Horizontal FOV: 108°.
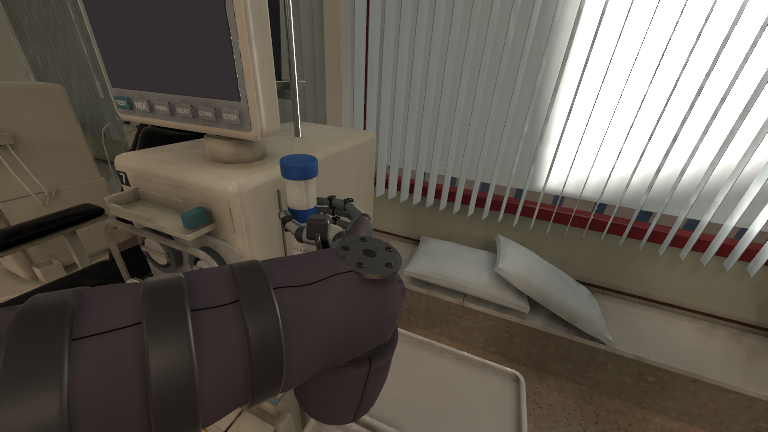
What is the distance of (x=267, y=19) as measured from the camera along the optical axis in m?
0.423

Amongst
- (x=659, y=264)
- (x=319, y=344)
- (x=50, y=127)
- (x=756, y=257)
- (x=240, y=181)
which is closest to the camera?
(x=319, y=344)

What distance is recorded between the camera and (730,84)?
3.384ft

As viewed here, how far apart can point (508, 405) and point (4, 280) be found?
2.830 metres

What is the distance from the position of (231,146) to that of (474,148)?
133.3 centimetres

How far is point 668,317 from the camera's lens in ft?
4.793

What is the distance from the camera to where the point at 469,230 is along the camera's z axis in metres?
1.744

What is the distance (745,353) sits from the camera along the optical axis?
4.215 ft

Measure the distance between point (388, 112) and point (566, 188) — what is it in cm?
102.6

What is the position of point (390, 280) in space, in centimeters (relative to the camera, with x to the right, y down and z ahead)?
(0.4, 4.2, 18.5)

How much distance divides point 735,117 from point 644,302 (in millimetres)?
951

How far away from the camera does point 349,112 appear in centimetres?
161.0

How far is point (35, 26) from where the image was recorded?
7.646 feet

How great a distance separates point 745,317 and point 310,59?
8.460 ft

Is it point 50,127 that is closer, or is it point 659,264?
point 659,264

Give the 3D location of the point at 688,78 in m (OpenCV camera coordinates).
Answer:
(1.241, -0.561, 1.149)

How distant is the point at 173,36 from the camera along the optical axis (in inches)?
16.90

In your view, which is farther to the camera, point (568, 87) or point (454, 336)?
point (454, 336)

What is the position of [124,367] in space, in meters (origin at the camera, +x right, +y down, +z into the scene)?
(-0.094, 0.055, 0.102)

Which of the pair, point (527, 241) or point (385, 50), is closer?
point (385, 50)

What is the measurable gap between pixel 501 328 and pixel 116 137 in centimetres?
345.1

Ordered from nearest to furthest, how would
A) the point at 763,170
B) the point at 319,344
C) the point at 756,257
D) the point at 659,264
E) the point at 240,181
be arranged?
1. the point at 319,344
2. the point at 240,181
3. the point at 763,170
4. the point at 756,257
5. the point at 659,264

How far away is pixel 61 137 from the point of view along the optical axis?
170.7cm
